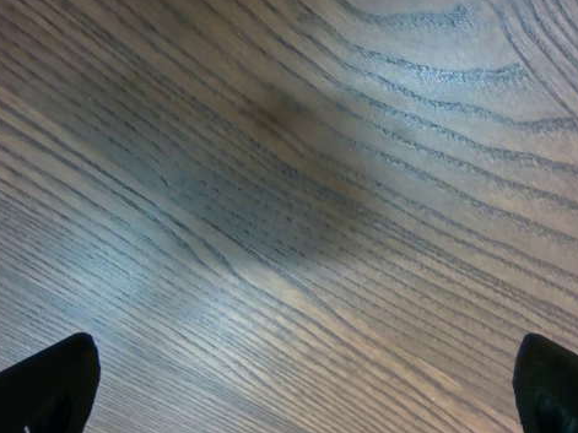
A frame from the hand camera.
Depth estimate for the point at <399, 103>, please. 14.7 cm.
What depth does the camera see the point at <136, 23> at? 13.7 cm.
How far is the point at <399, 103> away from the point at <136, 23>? 9.7 cm.
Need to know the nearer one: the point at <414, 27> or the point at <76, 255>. The point at <414, 27>.
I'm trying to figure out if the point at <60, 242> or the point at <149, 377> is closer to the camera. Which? The point at <60, 242>.
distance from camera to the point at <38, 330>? 18.8 cm.
